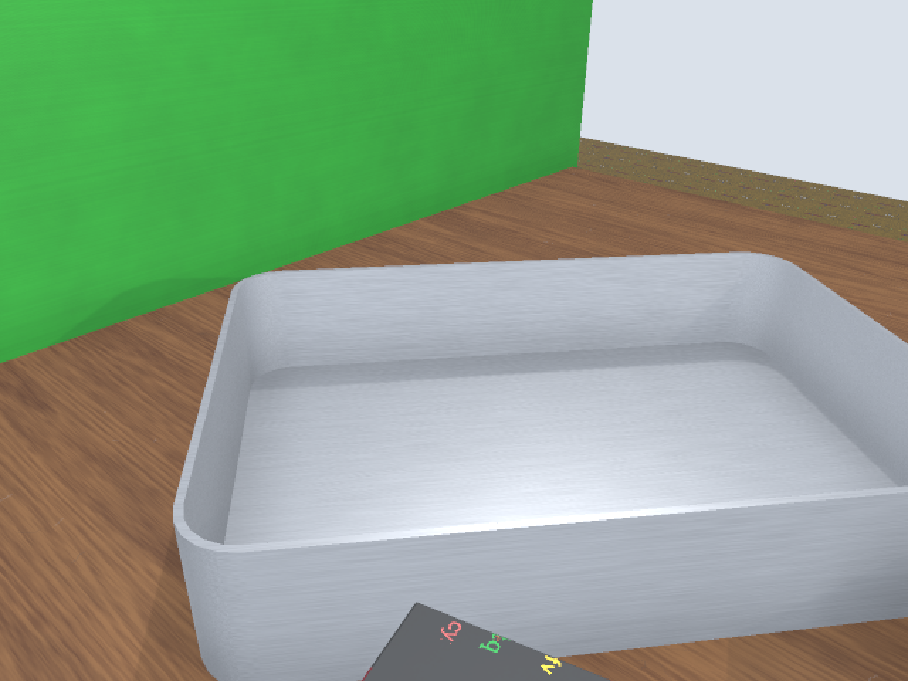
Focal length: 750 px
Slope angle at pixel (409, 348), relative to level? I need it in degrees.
90°.
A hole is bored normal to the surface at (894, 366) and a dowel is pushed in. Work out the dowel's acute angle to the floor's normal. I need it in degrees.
90°.
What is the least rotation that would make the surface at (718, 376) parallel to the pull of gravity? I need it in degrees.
90°.
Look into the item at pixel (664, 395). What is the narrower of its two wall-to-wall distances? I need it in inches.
9.7 inches.
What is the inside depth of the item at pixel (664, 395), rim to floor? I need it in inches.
2.7 inches.
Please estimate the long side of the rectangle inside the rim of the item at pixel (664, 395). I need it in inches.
14.2 inches.
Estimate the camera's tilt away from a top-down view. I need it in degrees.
62°.
